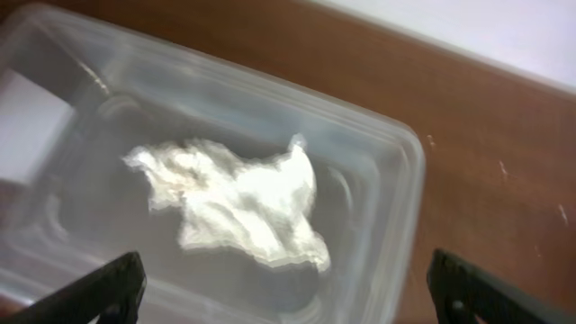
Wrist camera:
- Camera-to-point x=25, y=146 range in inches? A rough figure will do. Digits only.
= 10
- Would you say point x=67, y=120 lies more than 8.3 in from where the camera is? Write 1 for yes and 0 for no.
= 1
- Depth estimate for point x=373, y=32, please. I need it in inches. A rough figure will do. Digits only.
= 14
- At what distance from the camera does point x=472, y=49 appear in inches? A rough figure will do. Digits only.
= 13
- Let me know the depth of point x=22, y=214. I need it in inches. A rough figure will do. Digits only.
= 11
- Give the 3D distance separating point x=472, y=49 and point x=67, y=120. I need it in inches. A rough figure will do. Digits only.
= 17
